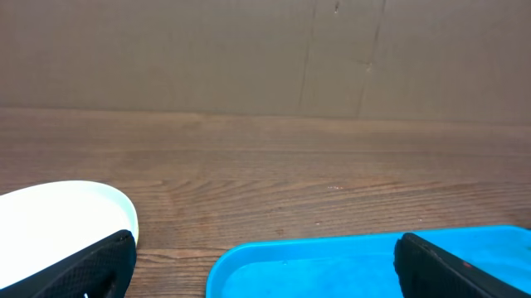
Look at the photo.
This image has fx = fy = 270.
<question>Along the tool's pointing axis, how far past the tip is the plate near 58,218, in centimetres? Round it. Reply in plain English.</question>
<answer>Depth-wise, along the approach, the plate near 58,218 lies in front of the fingers by 16 cm.</answer>
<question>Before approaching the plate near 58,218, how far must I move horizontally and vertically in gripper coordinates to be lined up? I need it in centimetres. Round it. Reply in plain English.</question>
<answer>The alignment correction needed for the plate near 58,218 in the gripper frame is 23 cm left and 13 cm down.</answer>
